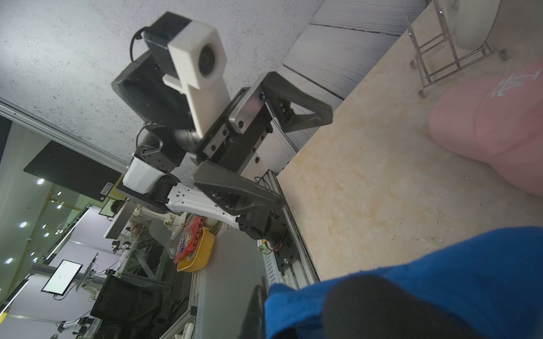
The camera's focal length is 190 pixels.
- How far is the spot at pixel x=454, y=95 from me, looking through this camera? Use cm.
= 32.4
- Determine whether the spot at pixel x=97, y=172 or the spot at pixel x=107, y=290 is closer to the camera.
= spot at pixel x=97, y=172
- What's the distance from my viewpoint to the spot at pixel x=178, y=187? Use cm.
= 47.3
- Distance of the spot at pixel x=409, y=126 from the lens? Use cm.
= 40.3
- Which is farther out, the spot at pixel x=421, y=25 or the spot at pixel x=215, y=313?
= spot at pixel x=215, y=313
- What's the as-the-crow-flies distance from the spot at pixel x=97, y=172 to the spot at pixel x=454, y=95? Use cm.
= 100.0
